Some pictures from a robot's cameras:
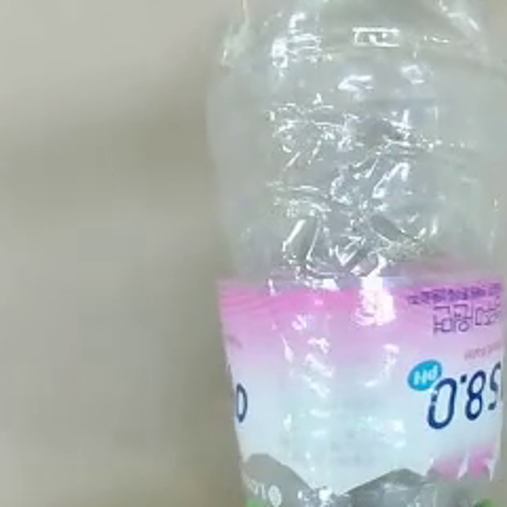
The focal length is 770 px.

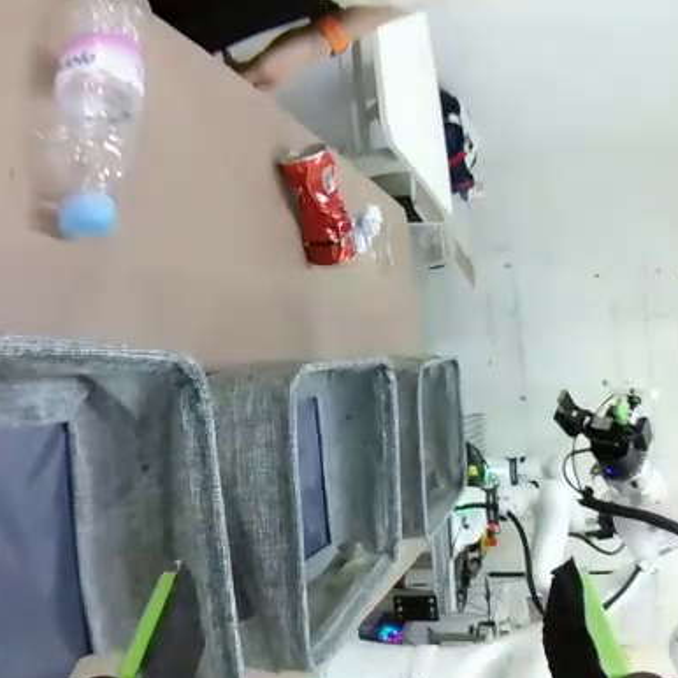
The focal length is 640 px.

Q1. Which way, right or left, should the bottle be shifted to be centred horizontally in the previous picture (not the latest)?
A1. Left.

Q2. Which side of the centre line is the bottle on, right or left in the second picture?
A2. Left.

